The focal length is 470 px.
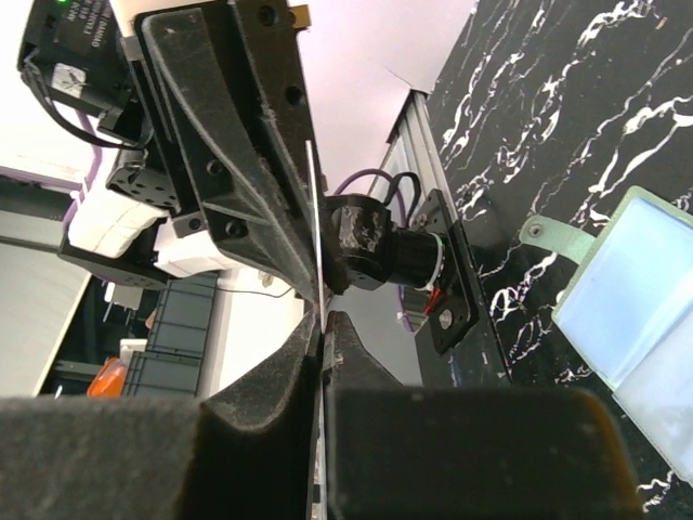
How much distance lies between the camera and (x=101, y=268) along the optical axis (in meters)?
0.504

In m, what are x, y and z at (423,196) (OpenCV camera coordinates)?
(0.099, -0.081, 0.603)

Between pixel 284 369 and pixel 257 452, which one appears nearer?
pixel 257 452

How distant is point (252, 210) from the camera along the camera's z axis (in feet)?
0.616

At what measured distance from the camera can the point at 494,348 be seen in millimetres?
397

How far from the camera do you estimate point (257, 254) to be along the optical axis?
0.659ft

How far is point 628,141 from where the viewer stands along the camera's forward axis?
305 mm

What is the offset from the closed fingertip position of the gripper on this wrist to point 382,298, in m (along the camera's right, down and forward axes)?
(0.059, 0.035, 0.516)

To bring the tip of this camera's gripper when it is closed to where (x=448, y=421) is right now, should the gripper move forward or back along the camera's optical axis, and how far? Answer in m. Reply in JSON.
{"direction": "back", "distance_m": 0.117}

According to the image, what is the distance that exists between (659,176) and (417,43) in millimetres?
446

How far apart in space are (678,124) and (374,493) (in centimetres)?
32.3

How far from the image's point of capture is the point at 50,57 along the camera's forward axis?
8.98 inches

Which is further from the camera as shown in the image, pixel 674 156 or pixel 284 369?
pixel 674 156

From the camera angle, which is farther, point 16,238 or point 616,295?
point 16,238

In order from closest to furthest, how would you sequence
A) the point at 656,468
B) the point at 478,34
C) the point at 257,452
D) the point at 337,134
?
the point at 257,452, the point at 656,468, the point at 478,34, the point at 337,134

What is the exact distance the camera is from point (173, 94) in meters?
0.176

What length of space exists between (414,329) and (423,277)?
3.28 inches

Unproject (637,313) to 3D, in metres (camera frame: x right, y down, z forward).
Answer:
(0.163, 0.030, 0.260)

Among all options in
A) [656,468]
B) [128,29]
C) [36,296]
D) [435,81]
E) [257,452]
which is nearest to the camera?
[257,452]

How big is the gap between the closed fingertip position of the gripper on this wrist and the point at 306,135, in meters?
0.076

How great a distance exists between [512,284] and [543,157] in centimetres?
10.8

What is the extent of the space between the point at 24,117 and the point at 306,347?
76.7 cm

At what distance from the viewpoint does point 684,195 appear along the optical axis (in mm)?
258

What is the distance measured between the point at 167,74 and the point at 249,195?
53 mm

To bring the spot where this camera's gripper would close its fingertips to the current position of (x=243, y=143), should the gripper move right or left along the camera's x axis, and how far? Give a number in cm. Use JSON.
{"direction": "left", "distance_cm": 3.1}

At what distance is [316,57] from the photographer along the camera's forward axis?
2.132 ft

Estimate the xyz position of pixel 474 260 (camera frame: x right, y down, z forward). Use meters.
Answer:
(0.124, 0.001, 0.453)
